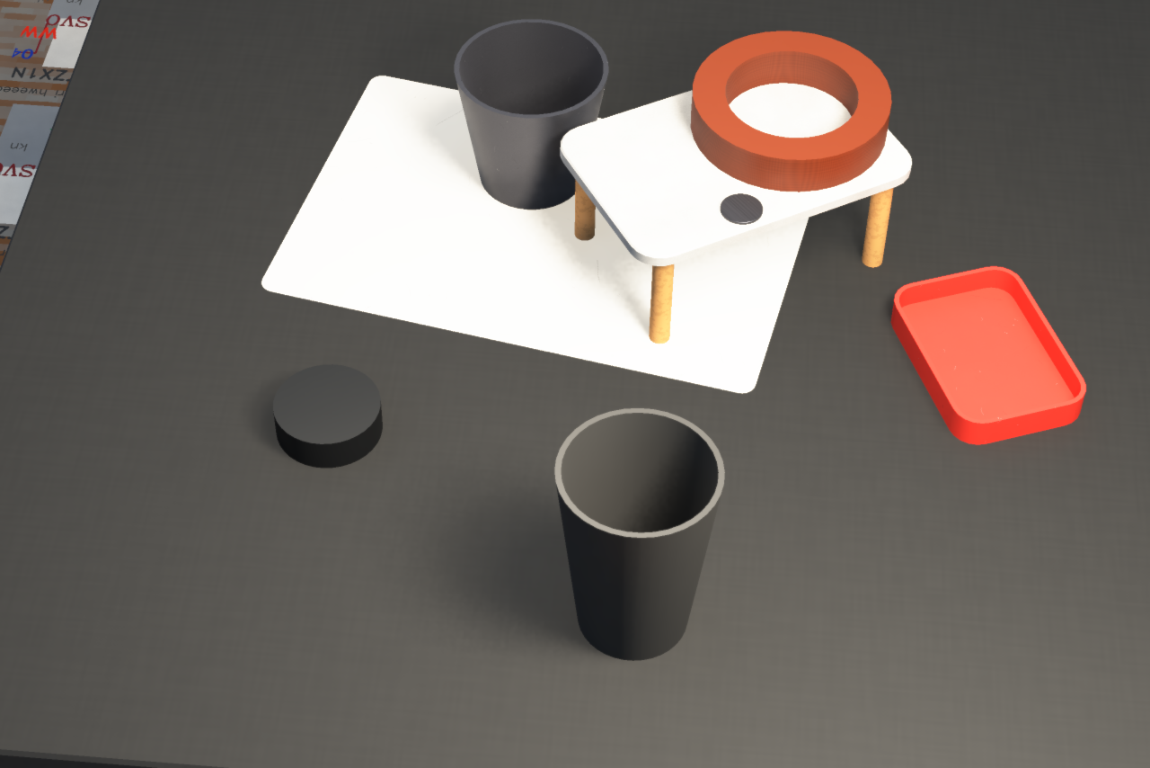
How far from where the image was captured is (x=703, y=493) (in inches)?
43.74

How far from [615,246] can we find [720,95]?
0.382 feet

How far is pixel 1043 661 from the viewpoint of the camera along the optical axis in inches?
45.23

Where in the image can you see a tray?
(987, 355)

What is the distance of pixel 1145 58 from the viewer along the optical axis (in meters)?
1.475

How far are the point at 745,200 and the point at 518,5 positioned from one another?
12.26 inches

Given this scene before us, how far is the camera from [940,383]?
1254 mm

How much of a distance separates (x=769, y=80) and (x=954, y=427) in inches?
9.41

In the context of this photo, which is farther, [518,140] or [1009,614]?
[518,140]

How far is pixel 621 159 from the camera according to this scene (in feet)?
4.231

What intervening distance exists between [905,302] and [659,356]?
0.148m

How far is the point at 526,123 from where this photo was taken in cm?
130.4

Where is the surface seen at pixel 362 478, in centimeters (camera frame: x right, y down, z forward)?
(-11.5, 5.1, 122.6)

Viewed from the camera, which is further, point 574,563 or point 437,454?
point 437,454

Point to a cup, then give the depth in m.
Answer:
(637, 495), 1.144 m

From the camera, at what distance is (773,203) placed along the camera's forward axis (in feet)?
4.154

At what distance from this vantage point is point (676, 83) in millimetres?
1453

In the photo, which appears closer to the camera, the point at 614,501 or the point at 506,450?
the point at 614,501

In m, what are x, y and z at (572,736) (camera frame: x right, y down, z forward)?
(-0.001, 0.173, 1.115)
